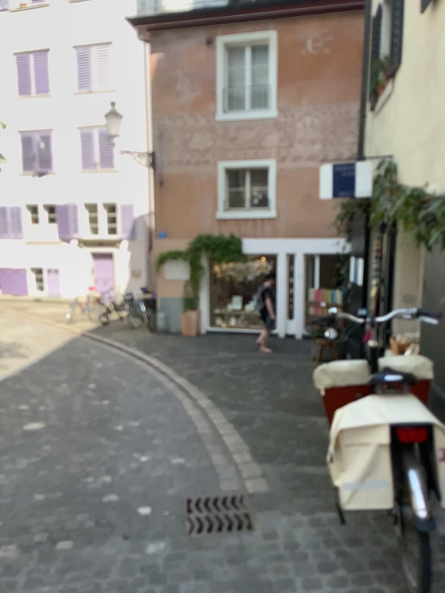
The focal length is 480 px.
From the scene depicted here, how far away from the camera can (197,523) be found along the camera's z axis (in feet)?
8.86

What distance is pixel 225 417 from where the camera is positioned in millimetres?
4777

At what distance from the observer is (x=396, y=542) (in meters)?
2.35

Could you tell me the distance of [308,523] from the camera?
2.62 m

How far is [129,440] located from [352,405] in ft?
8.58

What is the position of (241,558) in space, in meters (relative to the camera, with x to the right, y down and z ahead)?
(0.09, 1.28, 2.34)

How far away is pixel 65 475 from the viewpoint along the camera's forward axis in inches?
135

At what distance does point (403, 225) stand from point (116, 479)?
271 centimetres

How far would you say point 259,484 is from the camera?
10.4 ft

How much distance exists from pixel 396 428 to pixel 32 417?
4100mm

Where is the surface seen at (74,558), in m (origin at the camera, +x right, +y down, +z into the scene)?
(-0.74, 1.30, 2.39)

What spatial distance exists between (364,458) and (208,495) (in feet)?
4.85

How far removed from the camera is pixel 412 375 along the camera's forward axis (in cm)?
206

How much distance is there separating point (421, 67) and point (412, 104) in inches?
13.1

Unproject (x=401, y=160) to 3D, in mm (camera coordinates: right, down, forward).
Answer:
(1733, -1318, 4719)

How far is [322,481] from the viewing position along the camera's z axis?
10.2 ft

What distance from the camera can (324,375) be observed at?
2.96 m
